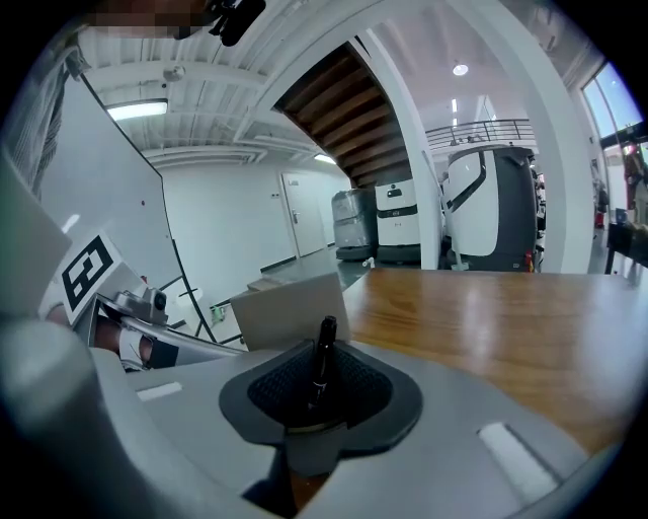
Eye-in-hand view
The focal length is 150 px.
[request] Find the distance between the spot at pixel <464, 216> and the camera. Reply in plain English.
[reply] 2.8 feet.
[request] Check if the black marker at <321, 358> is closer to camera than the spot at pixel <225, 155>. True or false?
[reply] True.
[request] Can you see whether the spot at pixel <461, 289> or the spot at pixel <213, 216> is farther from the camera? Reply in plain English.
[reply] The spot at pixel <213, 216> is further.
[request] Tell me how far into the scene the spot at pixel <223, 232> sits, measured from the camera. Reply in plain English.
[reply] Roughly 7.4 feet.
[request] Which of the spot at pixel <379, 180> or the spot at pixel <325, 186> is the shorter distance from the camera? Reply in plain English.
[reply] The spot at pixel <379, 180> is nearer the lens.
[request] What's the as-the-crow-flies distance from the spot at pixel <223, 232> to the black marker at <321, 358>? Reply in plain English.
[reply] 9.1 feet or so.
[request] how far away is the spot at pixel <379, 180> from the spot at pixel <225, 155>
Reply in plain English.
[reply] It comes to 8.2 feet.
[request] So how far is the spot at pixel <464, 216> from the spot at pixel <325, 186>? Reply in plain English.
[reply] Close to 11.1 feet.
